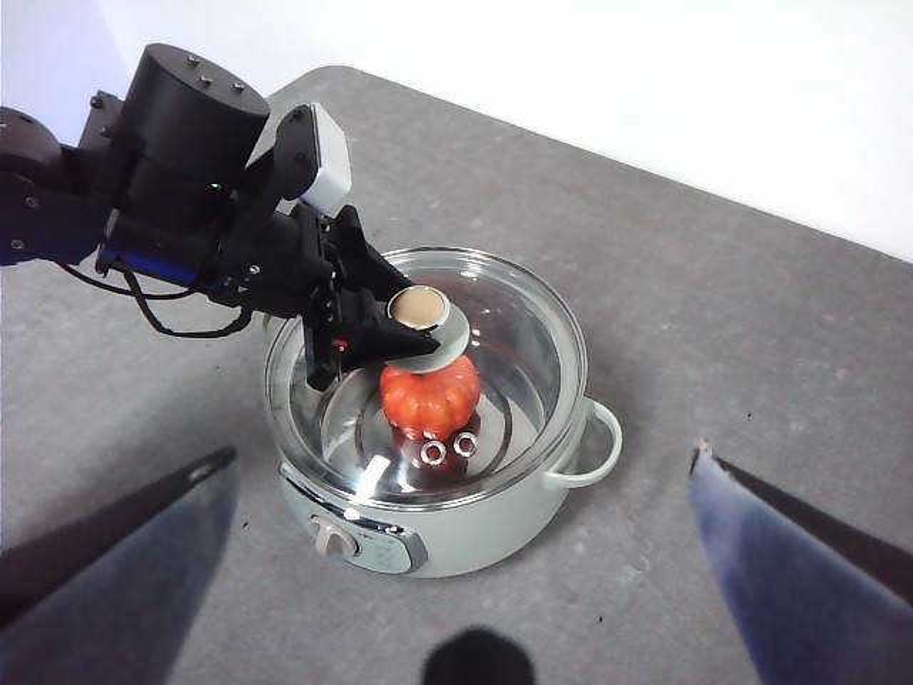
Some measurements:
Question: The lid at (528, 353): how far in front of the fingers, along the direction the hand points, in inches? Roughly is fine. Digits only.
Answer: 15

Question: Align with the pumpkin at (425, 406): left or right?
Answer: left

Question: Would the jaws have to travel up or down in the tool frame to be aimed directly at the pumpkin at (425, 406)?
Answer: down

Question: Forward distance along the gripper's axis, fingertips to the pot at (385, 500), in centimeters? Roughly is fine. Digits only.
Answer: 23

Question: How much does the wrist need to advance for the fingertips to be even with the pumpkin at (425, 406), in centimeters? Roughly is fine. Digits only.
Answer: 33

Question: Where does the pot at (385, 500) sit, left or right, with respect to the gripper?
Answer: left

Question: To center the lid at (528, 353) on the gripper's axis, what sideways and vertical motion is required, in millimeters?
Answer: right 52 and down 135

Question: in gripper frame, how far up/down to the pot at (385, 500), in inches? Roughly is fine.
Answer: down 7

